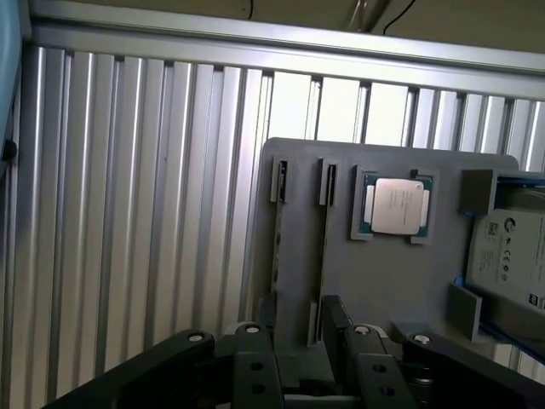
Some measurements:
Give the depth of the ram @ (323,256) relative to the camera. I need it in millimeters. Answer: 265
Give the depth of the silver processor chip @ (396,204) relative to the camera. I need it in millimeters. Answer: 255
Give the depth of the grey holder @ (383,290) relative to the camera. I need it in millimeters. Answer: 274
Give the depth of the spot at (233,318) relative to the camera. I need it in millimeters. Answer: 284
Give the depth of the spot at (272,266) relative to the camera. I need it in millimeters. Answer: 268
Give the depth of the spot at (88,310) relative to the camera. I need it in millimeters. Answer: 281
